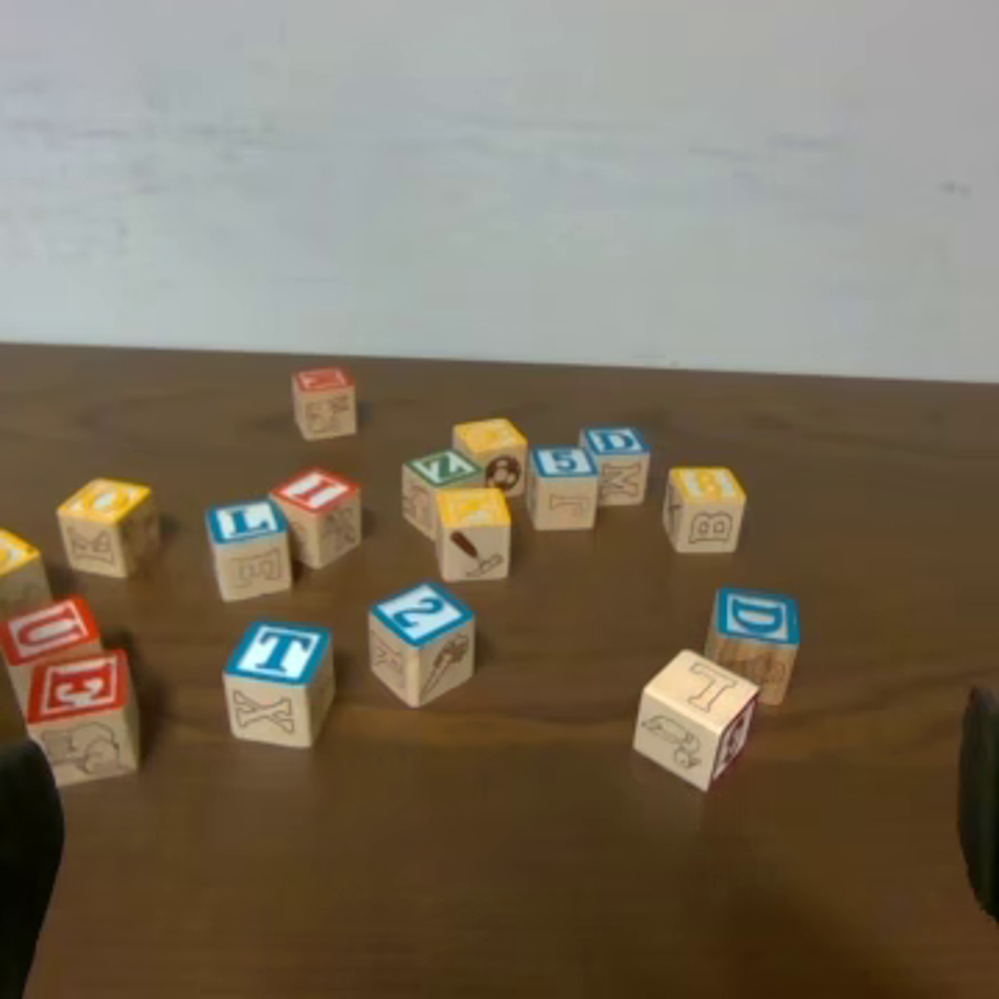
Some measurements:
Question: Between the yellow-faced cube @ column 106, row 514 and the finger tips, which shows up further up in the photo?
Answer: In the photo, the yellow-faced cube @ column 106, row 514 appears further up.

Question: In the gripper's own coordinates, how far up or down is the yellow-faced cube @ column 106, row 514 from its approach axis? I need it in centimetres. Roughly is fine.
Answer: In the end effector's frame, the vertical correction needed to align with the yellow-faced cube @ column 106, row 514 is 10 centimetres down.

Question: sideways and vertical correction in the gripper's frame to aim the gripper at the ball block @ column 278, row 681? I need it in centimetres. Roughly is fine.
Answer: To center the ball block @ column 278, row 681 on the tool axis, the gripper moves 8 centimetres to the left and 11 centimetres down.

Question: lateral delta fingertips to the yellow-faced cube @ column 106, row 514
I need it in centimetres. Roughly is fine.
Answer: The off-center distance of the yellow-faced cube @ column 106, row 514 from the gripper centerline is 17 centimetres to the left.

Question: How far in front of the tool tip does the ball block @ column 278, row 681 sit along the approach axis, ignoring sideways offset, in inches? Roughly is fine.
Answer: The approach-axis offset between the TCP and the ball block @ column 278, row 681 is 7 inches.

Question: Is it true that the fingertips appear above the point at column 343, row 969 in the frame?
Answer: Yes.

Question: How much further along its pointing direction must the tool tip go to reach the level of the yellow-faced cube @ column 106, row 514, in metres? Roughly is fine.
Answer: The remaining forward travel before the fingers are even with the yellow-faced cube @ column 106, row 514 is 0.27 metres.

